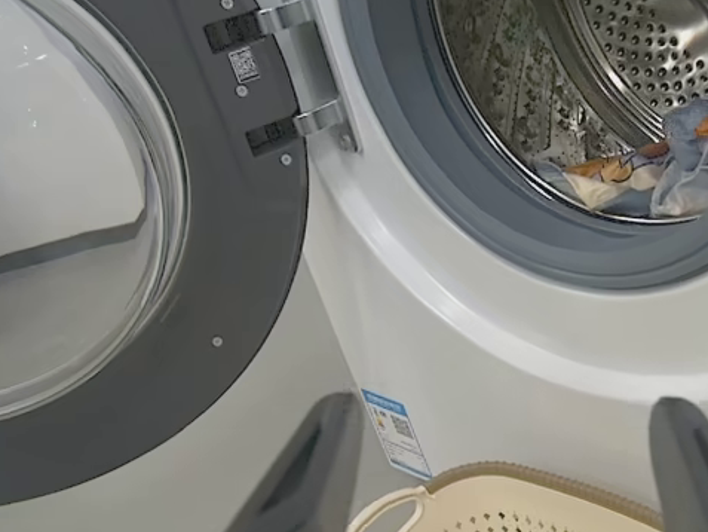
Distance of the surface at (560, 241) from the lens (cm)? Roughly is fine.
48 cm.

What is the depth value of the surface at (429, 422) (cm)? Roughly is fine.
66 cm.

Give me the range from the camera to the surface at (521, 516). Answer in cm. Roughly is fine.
55 cm.

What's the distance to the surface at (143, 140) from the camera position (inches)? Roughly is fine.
19 in.

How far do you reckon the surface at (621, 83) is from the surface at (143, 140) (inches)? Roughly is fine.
16 in.

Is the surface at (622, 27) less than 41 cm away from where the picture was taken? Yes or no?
No.

